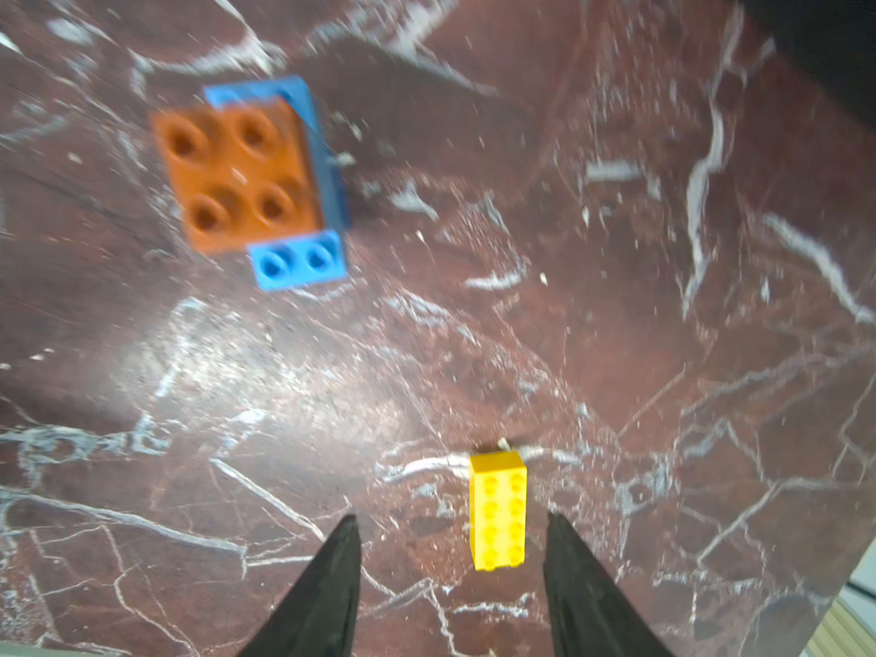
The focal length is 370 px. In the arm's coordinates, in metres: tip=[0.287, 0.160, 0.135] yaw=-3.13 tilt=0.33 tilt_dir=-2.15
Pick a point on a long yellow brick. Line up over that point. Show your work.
Long yellow brick: pixel (497, 512)
Spot straight below the gripper: (413, 372)
Offset right in the picture ≈ 0.048 m
Offset up in the picture ≈ -0.080 m
Picture right, in the arm's axes = (cos(yaw), sin(yaw)) = (cos(-3.13), sin(-3.13)) = (-1.000, -0.012)
Picture up, in the arm's axes = (-sin(yaw), cos(yaw)) = (0.012, -1.000)
Move = offset right × picture right + offset up × picture up = 0.048 × (-1.000, -0.012) + (-0.080) × (0.012, -1.000) = (-0.049, 0.079) m
Target = tip + move = (0.287, 0.160) + (-0.049, 0.079) = (0.238, 0.239) m
Length of the move = √((-0.049)² + 0.079²) = 0.093 m
Already lined up (within 0.02 m)? 0.093 ≥ 0.02, so no
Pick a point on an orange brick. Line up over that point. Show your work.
Orange brick: pixel (239, 177)
Spot straight below the gripper: (413, 372)
Offset right in the picture ≈ -0.052 m
Offset up in the picture ≈ 0.084 m
Picture right, in the arm's axes = (cos(yaw), sin(yaw)) = (cos(-3.13), sin(-3.13)) = (-1.000, -0.012)
Picture up, in the arm's axes = (-sin(yaw), cos(yaw)) = (0.012, -1.000)
Move = offset right × picture right + offset up × picture up = -0.052 × (-1.000, -0.012) + 0.084 × (0.012, -1.000) = (0.053, -0.083) m
Target = tip + move = (0.287, 0.160) + (0.053, -0.083) = (0.340, 0.077) m
Length of the move = √(0.053² + (-0.083)²) = 0.098 m
Already lined up (within 0.02 m)? 0.098 ≥ 0.02, so no
